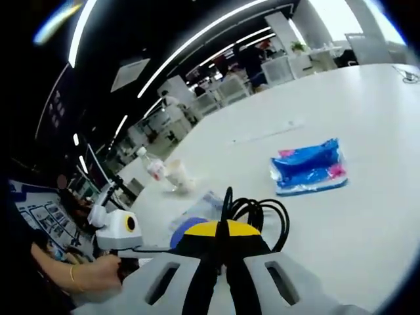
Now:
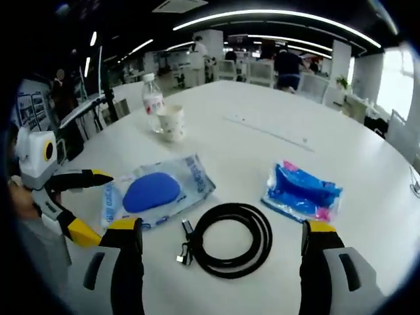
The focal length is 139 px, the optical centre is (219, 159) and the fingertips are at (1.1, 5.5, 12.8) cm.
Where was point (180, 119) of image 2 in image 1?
[184, 170]
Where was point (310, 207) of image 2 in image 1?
[321, 173]
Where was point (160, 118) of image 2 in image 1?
[168, 178]
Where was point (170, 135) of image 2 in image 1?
[184, 187]
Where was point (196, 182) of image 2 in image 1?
[219, 210]
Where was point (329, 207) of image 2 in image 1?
[337, 161]
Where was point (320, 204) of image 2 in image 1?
[329, 164]
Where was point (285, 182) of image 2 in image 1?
[288, 167]
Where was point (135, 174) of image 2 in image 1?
[171, 230]
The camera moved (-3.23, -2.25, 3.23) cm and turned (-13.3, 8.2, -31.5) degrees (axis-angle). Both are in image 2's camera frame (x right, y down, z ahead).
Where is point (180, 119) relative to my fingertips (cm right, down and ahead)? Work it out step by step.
Same point in image 1: (184, 170)
Lens distortion: too large to triangulate
Depth ≈ 30.6 cm
Right of the camera ≈ -9.1 cm
Down from the camera ≈ -9.4 cm
From the fingertips = (right, down, depth) - fingertips = (-9.1, -9.4, 30.6) - (1.1, 5.5, 12.8) = (-10.2, -14.9, 17.8) cm
Would the fingertips close on that exact spot? no
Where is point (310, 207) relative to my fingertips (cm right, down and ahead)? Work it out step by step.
Same point in image 1: (321, 173)
Lens distortion: too large to triangulate
Depth ≈ 18.3 cm
Right of the camera ≈ 15.1 cm
Down from the camera ≈ 8.0 cm
From the fingertips = (right, down, depth) - fingertips = (15.1, 8.0, 18.3) - (1.1, 5.5, 12.8) = (14.0, 2.5, 5.5) cm
Would the fingertips close on that exact spot? no
